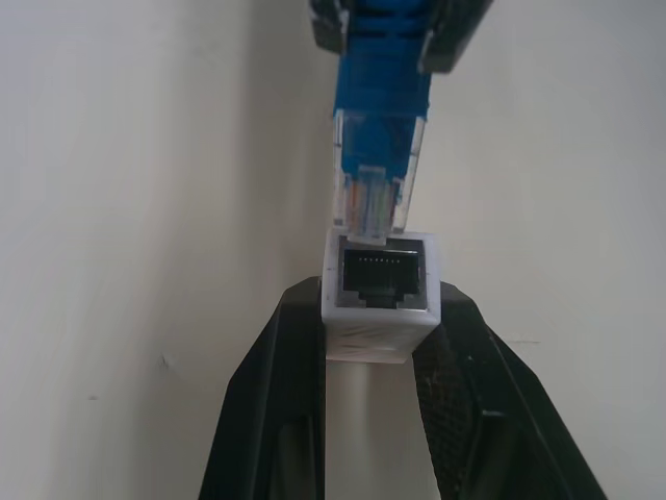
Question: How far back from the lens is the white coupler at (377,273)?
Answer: 7.5 cm.

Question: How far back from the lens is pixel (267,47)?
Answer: 12.5 cm.

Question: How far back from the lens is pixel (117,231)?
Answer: 10.4 cm.

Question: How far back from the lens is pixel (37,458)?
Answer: 8.7 cm.

